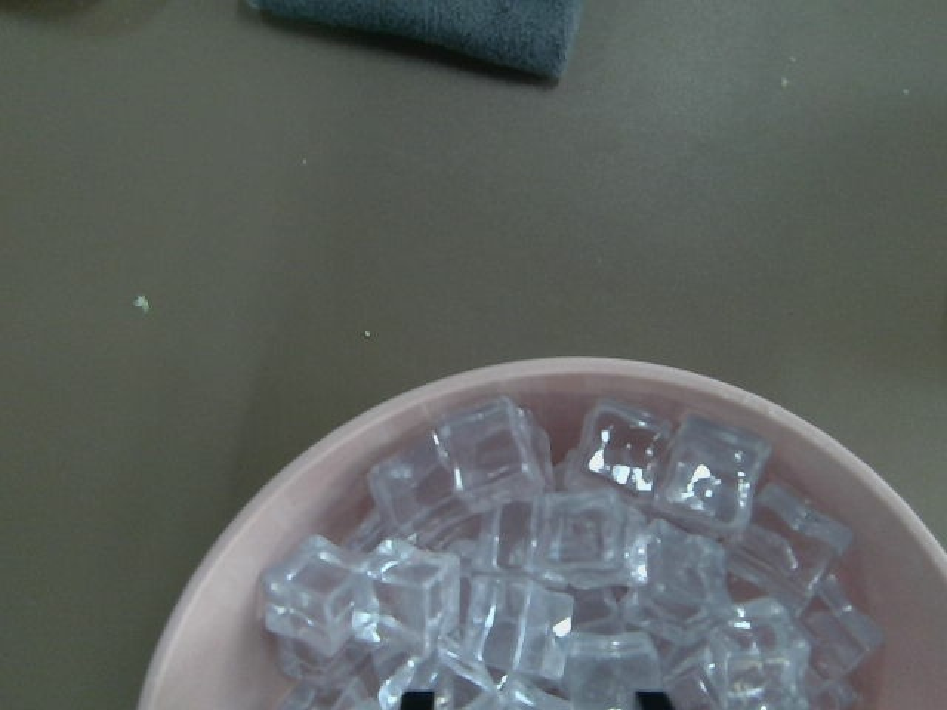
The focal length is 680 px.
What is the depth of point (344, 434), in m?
0.15
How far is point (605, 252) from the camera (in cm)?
25.3
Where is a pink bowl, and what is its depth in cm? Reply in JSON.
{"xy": [212, 661], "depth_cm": 17.1}
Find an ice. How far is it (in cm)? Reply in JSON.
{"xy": [708, 479], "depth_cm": 17.3}
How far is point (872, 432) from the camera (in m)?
0.25
